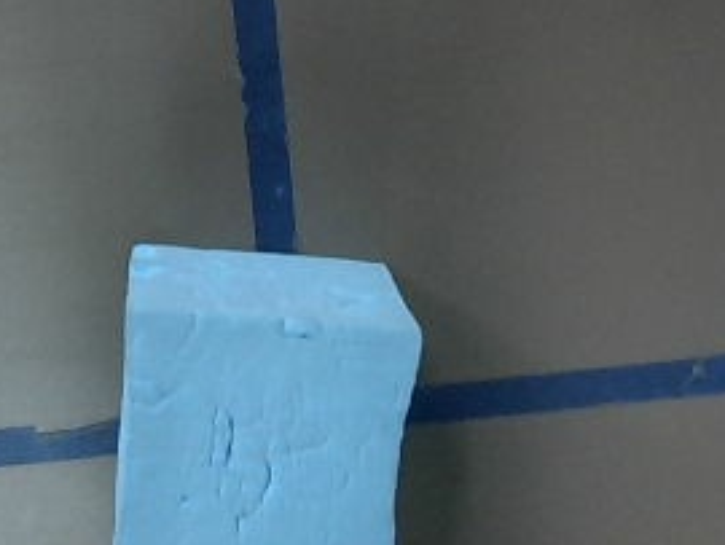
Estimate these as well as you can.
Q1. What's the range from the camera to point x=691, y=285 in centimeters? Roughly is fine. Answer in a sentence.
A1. It's 32 centimeters away.

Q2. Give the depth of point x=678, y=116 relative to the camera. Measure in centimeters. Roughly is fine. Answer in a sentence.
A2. I'd estimate 30 centimeters.

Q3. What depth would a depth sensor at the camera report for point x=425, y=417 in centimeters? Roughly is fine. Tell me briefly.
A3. 32 centimeters or so.

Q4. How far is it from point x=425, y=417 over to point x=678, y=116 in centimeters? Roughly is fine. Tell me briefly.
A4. About 9 centimeters apart.

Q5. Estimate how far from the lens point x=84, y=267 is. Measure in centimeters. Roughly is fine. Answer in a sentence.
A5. Its depth is about 30 centimeters.

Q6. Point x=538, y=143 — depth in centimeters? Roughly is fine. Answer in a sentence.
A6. I'd estimate 30 centimeters.

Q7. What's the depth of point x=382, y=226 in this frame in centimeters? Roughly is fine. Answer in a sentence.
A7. It's about 30 centimeters away.

